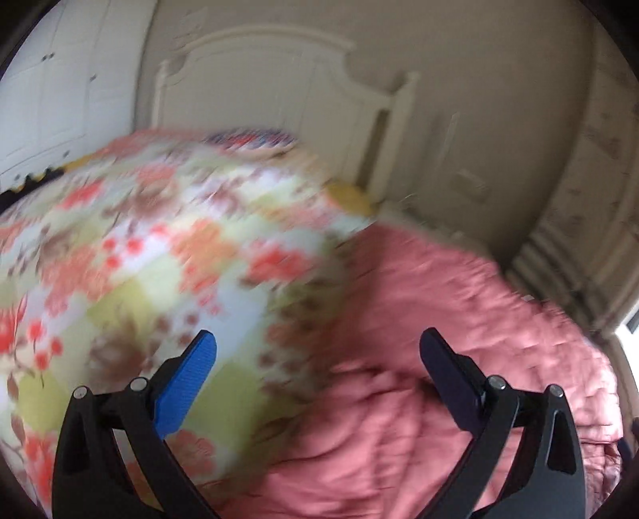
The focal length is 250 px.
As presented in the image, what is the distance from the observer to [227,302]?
0.569ft

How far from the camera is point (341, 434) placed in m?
0.091

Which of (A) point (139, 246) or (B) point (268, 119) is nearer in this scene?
(A) point (139, 246)

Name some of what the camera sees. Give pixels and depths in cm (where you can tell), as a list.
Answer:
- bedsheet (139,247): 16.2 cm
- quilt (479,316)
- headboard (275,91): 87.7 cm

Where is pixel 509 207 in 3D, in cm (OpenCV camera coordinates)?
(80.7, -23.6, 79.0)

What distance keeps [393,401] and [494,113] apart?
106.8cm

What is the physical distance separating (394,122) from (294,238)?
2.602ft

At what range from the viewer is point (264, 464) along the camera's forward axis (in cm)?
9.5

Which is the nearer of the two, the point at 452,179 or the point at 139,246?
the point at 139,246

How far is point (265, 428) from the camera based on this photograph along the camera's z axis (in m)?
0.112

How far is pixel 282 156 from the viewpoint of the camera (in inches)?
31.03

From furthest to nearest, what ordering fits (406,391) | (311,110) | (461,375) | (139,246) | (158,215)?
(311,110), (158,215), (139,246), (406,391), (461,375)

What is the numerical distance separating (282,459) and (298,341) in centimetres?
8.7

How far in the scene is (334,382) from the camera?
0.395 feet

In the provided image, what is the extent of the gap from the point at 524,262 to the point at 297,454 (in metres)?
0.913

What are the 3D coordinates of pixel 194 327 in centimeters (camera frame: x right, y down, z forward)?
(-8.3, 4.3, 14.8)

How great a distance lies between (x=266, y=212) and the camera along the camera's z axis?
0.279m

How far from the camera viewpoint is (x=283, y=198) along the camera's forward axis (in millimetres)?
314
